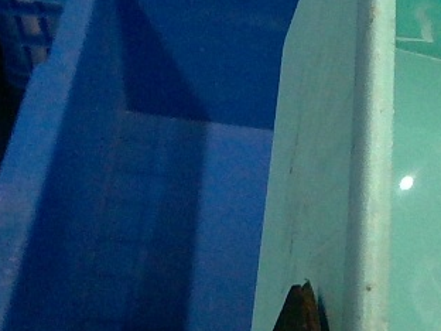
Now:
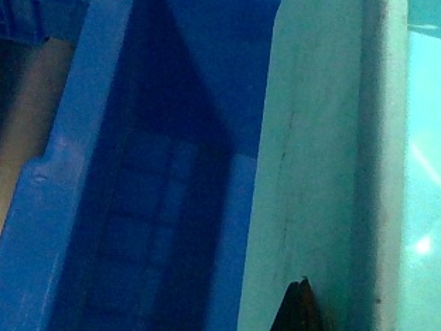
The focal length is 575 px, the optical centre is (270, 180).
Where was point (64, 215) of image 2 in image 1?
[55, 103]
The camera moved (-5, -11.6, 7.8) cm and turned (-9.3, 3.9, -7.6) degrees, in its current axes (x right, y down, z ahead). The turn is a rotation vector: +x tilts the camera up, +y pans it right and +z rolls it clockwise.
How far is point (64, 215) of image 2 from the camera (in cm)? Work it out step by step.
Match in image 1: (55, 103)
Lens distortion: small
With the camera's turn undone = (55, 103) rotated by (9.3, -3.9, 7.6) degrees = (19, -31)
Shift in y = -31 - 215 = -246 px
Pixels from centre = -31 - 180 = -211 px
Depth = (focal length · move down - pixels from centre · move ahead) / shift = (575 · (-11.6) - (-211) · 7.8) / (-246) = (-6670 - (-1645.8)) / (-246) = -5024.2 / (-246) = 20.4 cm
